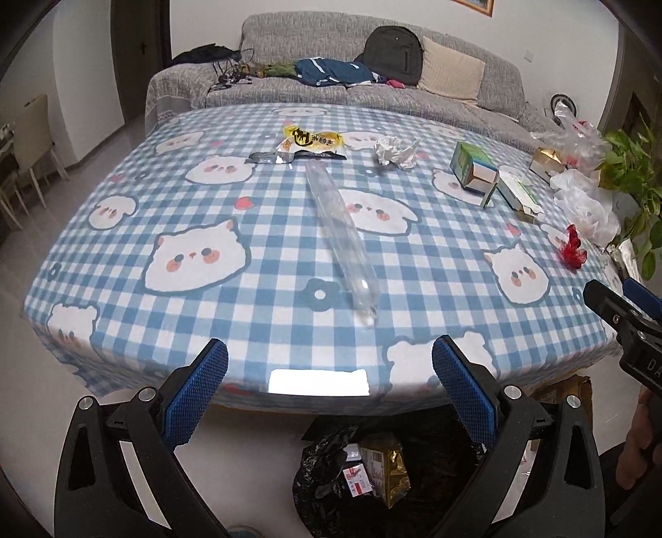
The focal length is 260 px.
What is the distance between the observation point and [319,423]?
13.65 inches

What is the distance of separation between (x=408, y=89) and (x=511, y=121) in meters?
0.83

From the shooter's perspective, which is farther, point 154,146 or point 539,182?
point 539,182

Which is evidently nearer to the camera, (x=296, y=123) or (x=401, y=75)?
(x=296, y=123)

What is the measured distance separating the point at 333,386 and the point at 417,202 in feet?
0.75

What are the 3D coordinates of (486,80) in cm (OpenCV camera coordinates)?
(104.8, -126.7, 107.5)

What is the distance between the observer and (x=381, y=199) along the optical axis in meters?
0.28

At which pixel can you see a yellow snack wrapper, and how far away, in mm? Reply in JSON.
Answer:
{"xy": [310, 140], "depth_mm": 348}

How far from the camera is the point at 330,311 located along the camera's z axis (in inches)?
7.41

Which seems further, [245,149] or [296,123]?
[296,123]

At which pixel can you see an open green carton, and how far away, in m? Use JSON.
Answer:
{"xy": [472, 167], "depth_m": 0.291}

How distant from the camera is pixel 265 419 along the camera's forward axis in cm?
52.1

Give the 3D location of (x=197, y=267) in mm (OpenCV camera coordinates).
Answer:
(-115, -3, 202)

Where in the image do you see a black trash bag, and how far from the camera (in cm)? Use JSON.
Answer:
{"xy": [331, 467], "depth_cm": 30.8}

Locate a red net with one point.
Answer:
(572, 248)

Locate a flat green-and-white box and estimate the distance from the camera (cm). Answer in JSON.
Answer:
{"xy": [519, 192], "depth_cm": 30.8}

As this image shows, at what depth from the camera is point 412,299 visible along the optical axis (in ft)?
0.66

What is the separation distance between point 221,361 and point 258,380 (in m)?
0.06

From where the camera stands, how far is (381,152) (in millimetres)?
299

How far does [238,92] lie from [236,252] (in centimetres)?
98.0

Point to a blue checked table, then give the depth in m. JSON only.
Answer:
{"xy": [257, 265], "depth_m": 0.209}

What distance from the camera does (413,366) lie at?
6.47 inches

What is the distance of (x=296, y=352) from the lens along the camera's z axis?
166 mm
